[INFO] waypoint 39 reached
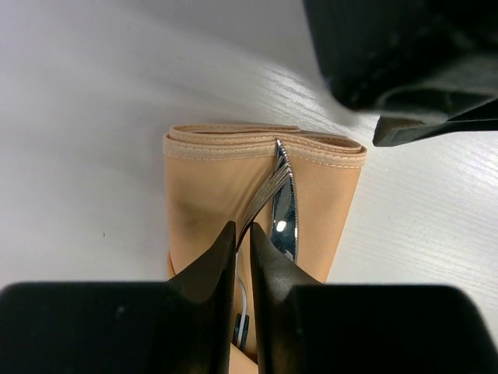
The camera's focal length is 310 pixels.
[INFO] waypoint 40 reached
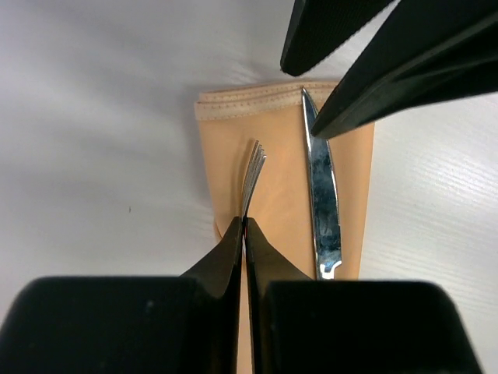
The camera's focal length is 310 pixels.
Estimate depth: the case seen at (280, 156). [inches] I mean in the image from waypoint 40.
Approximately 6.4in.

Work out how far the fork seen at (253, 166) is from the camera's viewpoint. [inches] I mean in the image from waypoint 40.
Approximately 6.3in.

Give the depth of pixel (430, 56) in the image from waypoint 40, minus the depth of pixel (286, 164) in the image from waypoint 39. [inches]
-3.2in.

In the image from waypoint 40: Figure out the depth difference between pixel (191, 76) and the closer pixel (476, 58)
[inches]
Approximately 3.5in.

